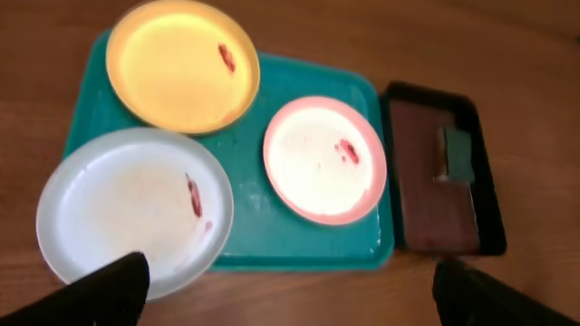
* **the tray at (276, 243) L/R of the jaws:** left
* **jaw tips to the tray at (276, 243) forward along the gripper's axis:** 8.6 inches
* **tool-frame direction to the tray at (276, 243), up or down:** down
